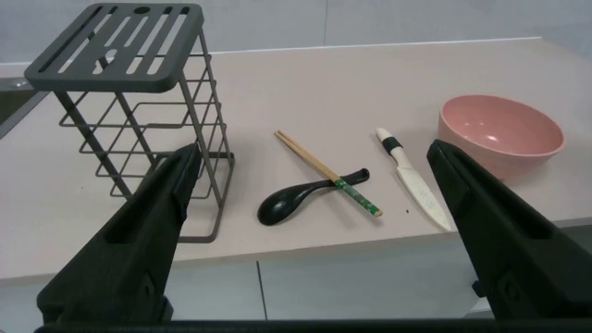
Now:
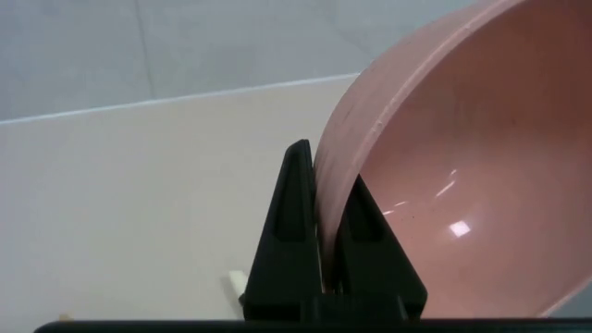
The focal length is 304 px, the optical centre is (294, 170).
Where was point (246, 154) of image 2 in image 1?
[391, 75]
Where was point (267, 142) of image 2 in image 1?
[409, 71]
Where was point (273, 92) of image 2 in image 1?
[417, 39]
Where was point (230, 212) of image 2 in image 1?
[378, 103]
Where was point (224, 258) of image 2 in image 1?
[373, 124]
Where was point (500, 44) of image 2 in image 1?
out of view
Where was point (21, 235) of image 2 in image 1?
[250, 96]
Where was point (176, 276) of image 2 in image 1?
[340, 126]
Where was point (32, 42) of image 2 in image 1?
out of view
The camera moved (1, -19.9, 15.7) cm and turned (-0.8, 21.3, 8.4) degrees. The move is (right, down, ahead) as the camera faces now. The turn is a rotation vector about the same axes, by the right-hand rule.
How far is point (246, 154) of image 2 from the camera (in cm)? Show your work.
Match in image 1: (391, 75)
Lens distortion: small
Corrected for the turn = (391, 75) rotated by (0.8, -21.3, -8.4) degrees = (261, 69)
Disparity in y = 69 - 154 = -85 px
Pixels from centre = 69 - 170 = -101 px
Depth = (focal length · move down - pixels from centre · move ahead) / disparity = (304 · (-19.9) - (-101) · 15.7) / (-85) = (-6049.6 - (-1585.7)) / (-85) = -4463.9 / (-85) = 52.5 cm
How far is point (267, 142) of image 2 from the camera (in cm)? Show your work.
Match in image 1: (409, 71)
Lens distortion: small
Corrected for the turn = (409, 71) rotated by (0.8, -21.3, -8.4) degrees = (277, 65)
Disparity in y = 65 - 142 = -77 px
Pixels from centre = 65 - 170 = -105 px
Depth = (focal length · move down - pixels from centre · move ahead) / disparity = (304 · (-19.9) - (-105) · 15.7) / (-77) = (-6049.6 - (-1648.5)) / (-77) = -4401.1 / (-77) = 57.2 cm
